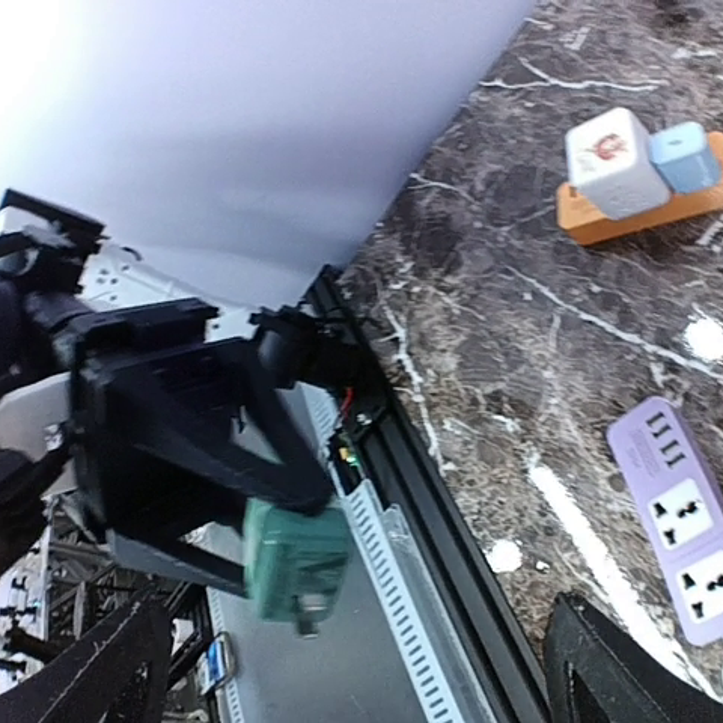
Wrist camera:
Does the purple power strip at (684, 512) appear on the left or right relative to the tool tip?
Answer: Right
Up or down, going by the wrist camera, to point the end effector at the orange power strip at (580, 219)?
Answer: Up
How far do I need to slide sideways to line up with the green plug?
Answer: Left: 18 millimeters
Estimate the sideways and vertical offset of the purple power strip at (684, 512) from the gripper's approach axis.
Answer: Right: 195 millimeters and down: 105 millimeters
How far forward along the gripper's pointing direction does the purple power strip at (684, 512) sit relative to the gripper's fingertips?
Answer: 133 millimeters
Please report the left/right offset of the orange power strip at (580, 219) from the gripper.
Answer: Right: 181 millimeters
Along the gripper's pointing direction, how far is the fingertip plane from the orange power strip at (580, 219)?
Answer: 339 millimeters
